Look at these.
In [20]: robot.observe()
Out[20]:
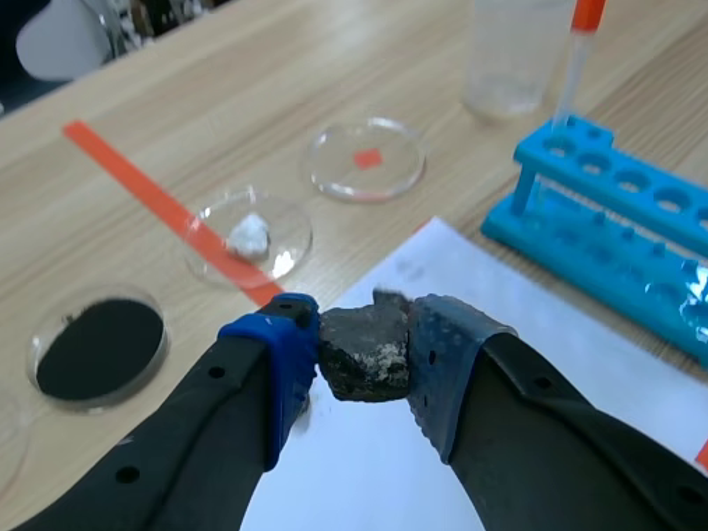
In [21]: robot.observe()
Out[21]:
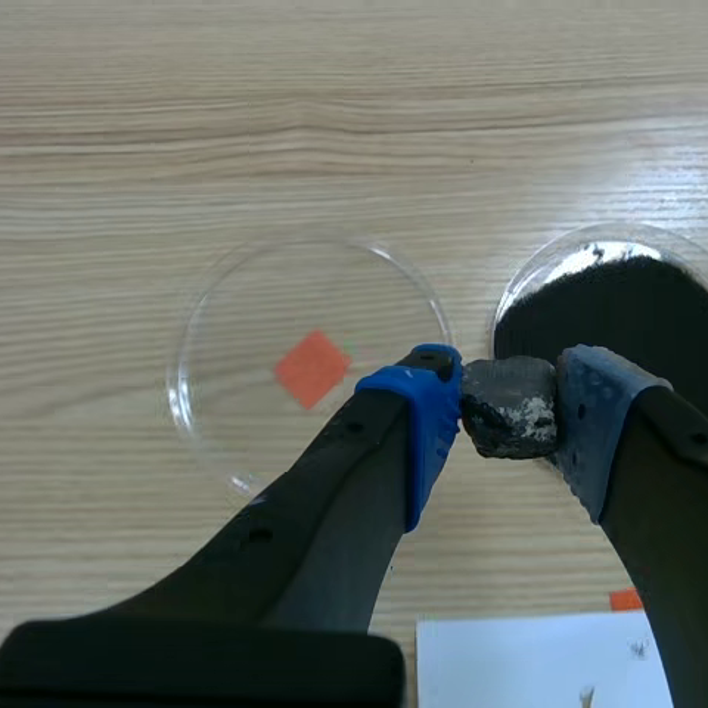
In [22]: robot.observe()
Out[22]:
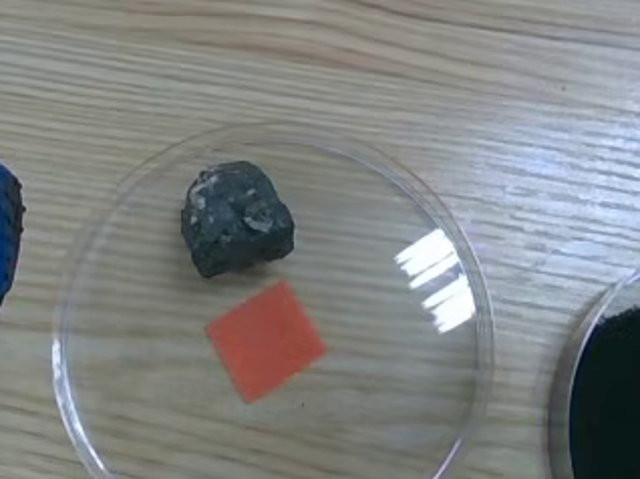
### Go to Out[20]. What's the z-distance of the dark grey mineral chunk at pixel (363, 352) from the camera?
It's 14.2 centimetres away.

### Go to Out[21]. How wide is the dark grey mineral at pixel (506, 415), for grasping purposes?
About 2.5 centimetres across.

